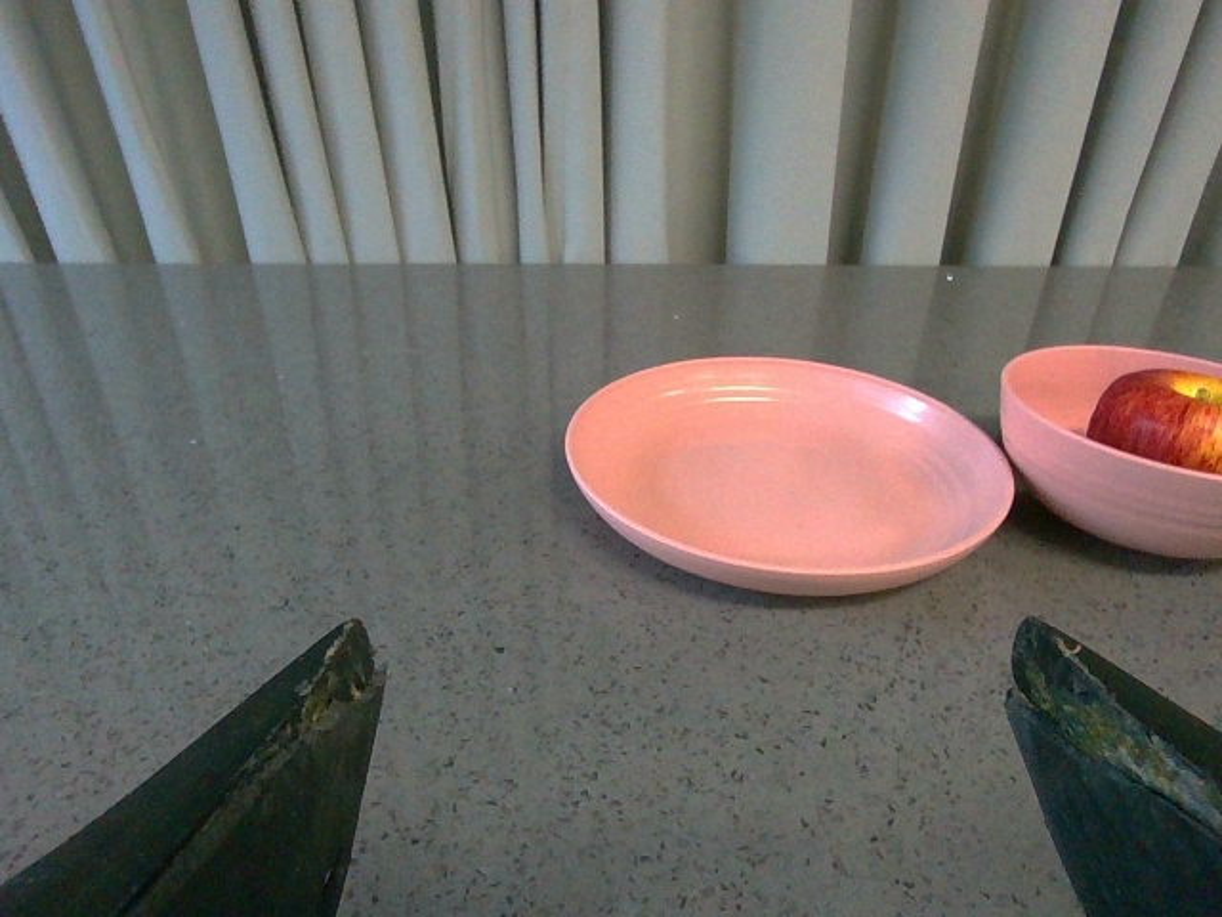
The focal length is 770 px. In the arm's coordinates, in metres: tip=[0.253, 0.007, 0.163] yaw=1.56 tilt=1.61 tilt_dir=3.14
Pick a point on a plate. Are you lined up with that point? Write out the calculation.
Plate: pixel (793, 469)
Where the gripper would land, going straight down: below the picture
Error right in the picture: about 0.080 m
Error up in the picture: about 0.247 m
Picture right, in the arm's axes = (cos(yaw), sin(yaw)) = (cos(1.56), sin(1.56)) = (0.011, 1.000)
Picture up, in the arm's axes = (-sin(yaw), cos(yaw)) = (-1.000, 0.011)
Move = error right * picture right + error up * picture up = 0.080 * (0.011, 1.000) + 0.247 * (-1.000, 0.011) = (-0.246, 0.083) m
Target = tip + move = (0.253, 0.007) + (-0.246, 0.083) = (0.007, 0.090) m
Distance to move = sqrt((-0.246)^2 + 0.083^2) = 0.260 m
Lined up (within 0.02 m)? 0.260 >= 0.02, so no
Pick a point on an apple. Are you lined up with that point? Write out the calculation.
Apple: pixel (1163, 419)
Where the gripper would land, going straight down: below the picture
Error right in the picture: about 0.213 m
Error up in the picture: about 0.197 m
Picture right, in the arm's axes = (cos(yaw), sin(yaw)) = (cos(1.56), sin(1.56)) = (0.011, 1.000)
Picture up, in the arm's axes = (-sin(yaw), cos(yaw)) = (-1.000, 0.011)
Move = error right * picture right + error up * picture up = 0.213 * (0.011, 1.000) + 0.197 * (-1.000, 0.011) = (-0.195, 0.215) m
Target = tip + move = (0.253, 0.007) + (-0.195, 0.215) = (0.058, 0.222) m
Distance to move = sqrt((-0.195)^2 + 0.215^2) = 0.290 m
Lined up (within 0.02 m)? 0.290 >= 0.02, so no
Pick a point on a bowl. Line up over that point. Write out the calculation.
Bowl: pixel (1108, 480)
Where the gripper would land, going straight down: below the picture
Error right in the picture: about 0.178 m
Error up in the picture: about 0.168 m
Picture right, in the arm's axes = (cos(yaw), sin(yaw)) = (cos(1.56), sin(1.56)) = (0.011, 1.000)
Picture up, in the arm's axes = (-sin(yaw), cos(yaw)) = (-1.000, 0.011)
Move = error right * picture right + error up * picture up = 0.178 * (0.011, 1.000) + 0.168 * (-1.000, 0.011) = (-0.166, 0.180) m
Target = tip + move = (0.253, 0.007) + (-0.166, 0.180) = (0.087, 0.187) m
Distance to move = sqrt((-0.166)^2 + 0.180^2) = 0.245 m
Already lined up (within 0.02 m)? 0.245 >= 0.02, so no
